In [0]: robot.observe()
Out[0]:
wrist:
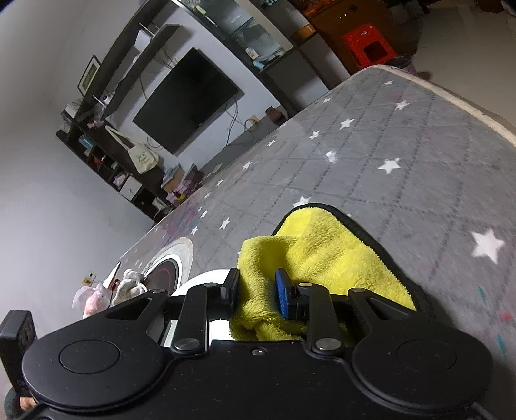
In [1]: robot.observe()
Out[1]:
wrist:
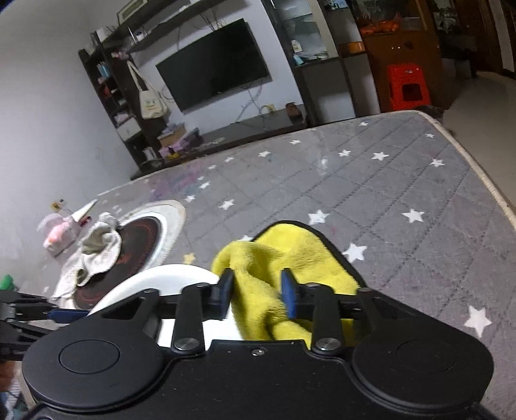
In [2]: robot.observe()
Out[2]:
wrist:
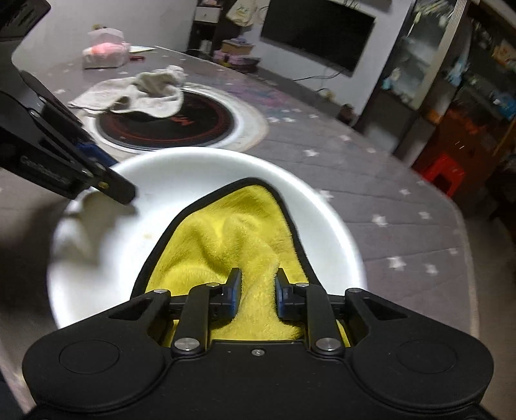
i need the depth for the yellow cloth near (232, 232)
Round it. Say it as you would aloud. Fifteen centimetres
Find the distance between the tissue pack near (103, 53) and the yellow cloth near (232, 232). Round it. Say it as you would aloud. Sixty-two centimetres
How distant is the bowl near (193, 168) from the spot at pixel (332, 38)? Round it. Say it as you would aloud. Two hundred twenty-three centimetres
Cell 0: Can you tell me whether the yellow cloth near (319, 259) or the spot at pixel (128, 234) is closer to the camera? The yellow cloth near (319, 259)
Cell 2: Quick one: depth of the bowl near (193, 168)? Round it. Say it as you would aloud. Twenty-two centimetres
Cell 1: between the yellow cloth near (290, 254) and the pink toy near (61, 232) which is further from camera The pink toy
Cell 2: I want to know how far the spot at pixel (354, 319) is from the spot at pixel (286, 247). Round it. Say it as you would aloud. Eight centimetres
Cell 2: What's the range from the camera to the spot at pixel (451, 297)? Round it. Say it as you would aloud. Twenty-three centimetres
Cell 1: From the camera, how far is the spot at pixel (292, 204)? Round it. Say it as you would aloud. Thirty centimetres
